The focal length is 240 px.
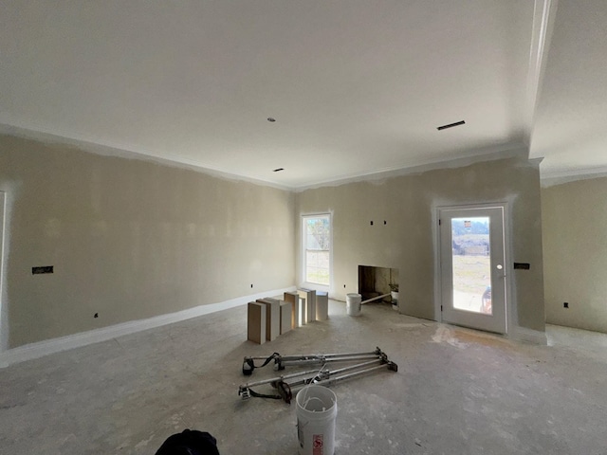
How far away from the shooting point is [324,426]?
1570 mm

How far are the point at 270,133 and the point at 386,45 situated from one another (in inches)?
72.8

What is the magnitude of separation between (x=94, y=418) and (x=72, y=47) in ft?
9.57

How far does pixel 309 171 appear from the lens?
5234mm

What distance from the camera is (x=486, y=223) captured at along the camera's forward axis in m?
3.88

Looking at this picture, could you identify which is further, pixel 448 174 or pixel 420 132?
pixel 448 174

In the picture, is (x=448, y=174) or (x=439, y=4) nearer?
(x=439, y=4)

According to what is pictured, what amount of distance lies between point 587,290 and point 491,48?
4.65 meters

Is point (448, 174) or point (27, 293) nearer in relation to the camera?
point (27, 293)

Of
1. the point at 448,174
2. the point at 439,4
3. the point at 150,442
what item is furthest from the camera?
the point at 448,174

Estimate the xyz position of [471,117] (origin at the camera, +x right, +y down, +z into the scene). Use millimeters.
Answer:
(1925, -1263, 2791)

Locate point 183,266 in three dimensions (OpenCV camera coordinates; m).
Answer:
(-2.20, 0.72, 4.48)

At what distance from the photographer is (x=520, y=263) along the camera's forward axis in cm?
359

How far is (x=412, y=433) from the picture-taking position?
1875 millimetres

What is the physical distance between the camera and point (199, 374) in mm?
2662

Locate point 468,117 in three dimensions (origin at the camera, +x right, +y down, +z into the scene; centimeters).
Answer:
(188, -126, 279)

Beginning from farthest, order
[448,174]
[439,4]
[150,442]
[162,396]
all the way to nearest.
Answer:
[448,174] → [162,396] → [150,442] → [439,4]

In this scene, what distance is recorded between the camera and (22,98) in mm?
2469

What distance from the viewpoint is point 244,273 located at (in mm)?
5488

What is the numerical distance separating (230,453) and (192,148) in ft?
12.5

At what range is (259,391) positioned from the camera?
2.40 m

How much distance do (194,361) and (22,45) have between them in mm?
3249

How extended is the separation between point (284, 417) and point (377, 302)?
3973mm
